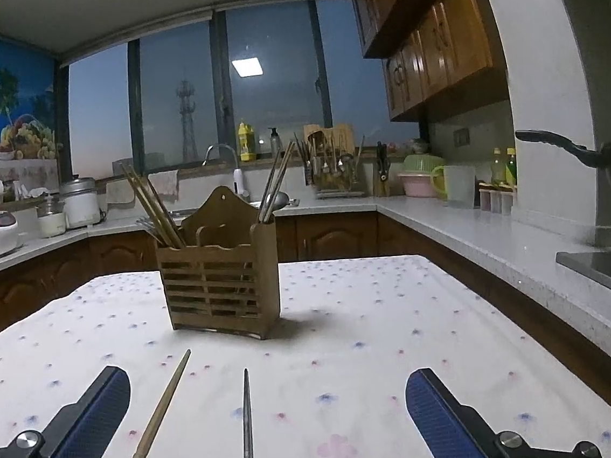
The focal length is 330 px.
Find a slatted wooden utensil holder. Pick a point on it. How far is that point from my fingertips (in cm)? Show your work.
Where the fingertips would meet: pixel (268, 365), depth: about 12.9 cm
Slatted wooden utensil holder: pixel (221, 289), depth: about 40.3 cm
Ahead = object depth - fingertip depth = 40.3 - 12.9 = 27.4 cm
Right of the fingertips: about -5.6 cm
Down from the fingertips: about -1.7 cm
Straight-line distance = sqrt(ahead^2 + right^2 + down^2) = sqrt(27.4^2 + (-5.6)^2 + (-1.7)^2) = 28.0 cm
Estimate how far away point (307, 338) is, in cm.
38.6
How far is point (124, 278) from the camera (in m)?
0.724
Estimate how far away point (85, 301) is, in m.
0.583
